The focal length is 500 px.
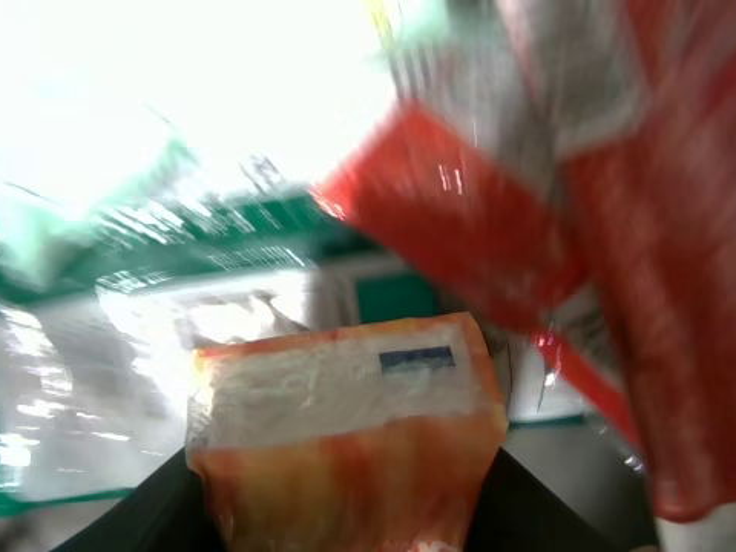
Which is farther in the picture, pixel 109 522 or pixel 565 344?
pixel 565 344

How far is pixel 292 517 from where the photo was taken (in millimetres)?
78

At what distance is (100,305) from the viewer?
12.7 centimetres

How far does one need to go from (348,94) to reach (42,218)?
0.229 ft

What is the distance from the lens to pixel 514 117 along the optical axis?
99mm

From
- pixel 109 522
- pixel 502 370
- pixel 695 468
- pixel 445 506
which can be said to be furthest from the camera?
pixel 502 370

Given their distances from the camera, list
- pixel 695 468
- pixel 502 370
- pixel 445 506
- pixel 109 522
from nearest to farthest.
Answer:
pixel 109 522 → pixel 445 506 → pixel 695 468 → pixel 502 370

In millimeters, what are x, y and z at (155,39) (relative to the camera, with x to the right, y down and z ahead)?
(-39, -44, 89)

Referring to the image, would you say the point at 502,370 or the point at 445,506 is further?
the point at 502,370

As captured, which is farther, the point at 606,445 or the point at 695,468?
the point at 606,445

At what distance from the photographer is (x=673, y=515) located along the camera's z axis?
10.6cm

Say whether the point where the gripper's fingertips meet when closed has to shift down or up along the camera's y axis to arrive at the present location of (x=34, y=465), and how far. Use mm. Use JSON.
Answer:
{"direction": "down", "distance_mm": 21}

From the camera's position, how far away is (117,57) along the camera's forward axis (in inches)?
3.52

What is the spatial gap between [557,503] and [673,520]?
0.197 feet

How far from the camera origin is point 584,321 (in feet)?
0.356

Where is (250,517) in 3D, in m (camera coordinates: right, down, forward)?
(-0.018, 0.038, 0.076)

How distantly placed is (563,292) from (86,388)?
12.4cm

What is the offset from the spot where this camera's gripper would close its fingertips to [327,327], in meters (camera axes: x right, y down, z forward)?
(-0.004, -0.020, 0.036)

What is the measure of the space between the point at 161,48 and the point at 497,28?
2.52 inches

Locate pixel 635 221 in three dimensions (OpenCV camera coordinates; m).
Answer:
(0.048, -0.010, 0.092)

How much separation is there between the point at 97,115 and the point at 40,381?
81mm

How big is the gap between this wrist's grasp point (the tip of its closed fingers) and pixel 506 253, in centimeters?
5.4

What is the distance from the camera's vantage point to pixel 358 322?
130 millimetres

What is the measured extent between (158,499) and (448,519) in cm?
4.5

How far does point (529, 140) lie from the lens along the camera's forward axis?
0.098m

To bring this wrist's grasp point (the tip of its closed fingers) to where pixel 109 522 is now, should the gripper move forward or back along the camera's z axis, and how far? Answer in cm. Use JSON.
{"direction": "back", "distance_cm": 3.6}

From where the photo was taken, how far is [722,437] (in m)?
0.101
